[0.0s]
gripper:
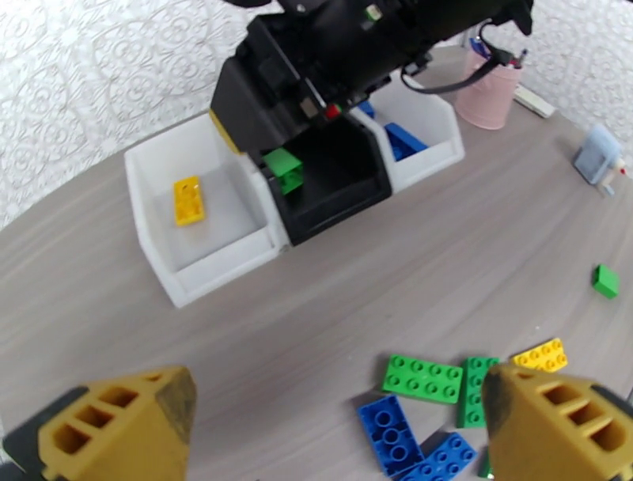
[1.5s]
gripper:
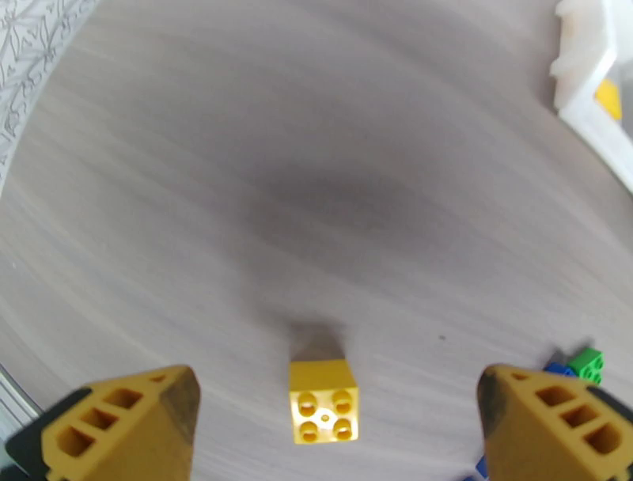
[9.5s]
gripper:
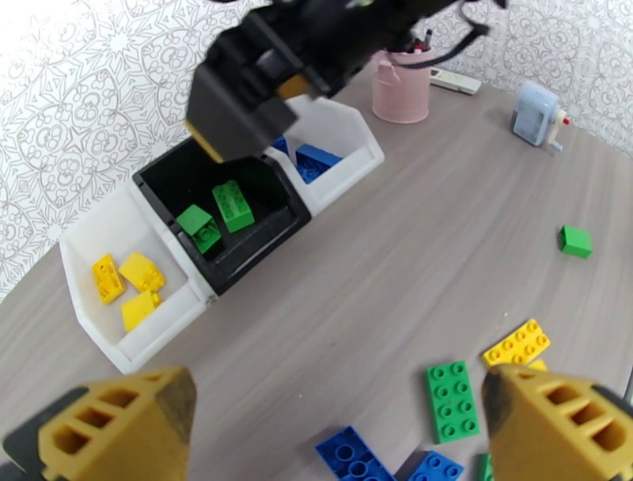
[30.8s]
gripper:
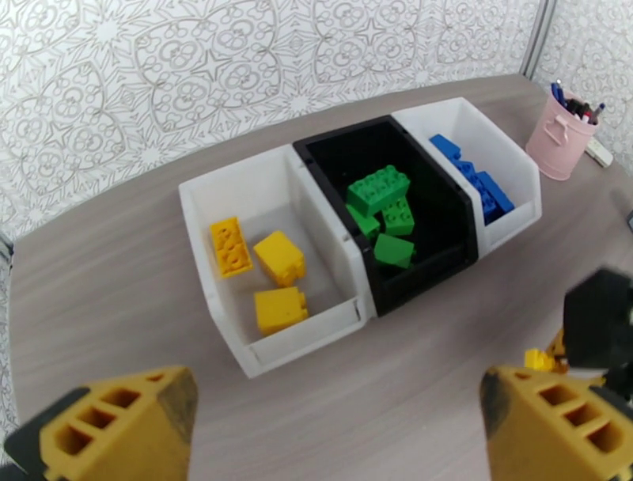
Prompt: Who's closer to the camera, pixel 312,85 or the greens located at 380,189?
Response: the greens located at 380,189

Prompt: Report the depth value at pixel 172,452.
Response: 69 mm

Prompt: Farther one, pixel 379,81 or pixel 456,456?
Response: pixel 379,81

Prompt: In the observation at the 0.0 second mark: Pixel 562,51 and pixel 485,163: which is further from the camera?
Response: pixel 562,51

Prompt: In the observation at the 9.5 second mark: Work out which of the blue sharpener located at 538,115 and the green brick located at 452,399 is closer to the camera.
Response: the green brick

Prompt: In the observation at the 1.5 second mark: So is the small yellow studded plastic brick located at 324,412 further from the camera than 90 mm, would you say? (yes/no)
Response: yes

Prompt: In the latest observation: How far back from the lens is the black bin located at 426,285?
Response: 287 mm

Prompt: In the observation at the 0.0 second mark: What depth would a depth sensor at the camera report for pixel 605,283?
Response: 287 mm

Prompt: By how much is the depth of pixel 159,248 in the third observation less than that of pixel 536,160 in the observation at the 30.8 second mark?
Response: 69 mm

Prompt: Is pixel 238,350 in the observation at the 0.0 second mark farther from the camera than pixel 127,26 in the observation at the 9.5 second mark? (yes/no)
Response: no

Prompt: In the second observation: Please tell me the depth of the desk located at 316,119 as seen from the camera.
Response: 176 mm

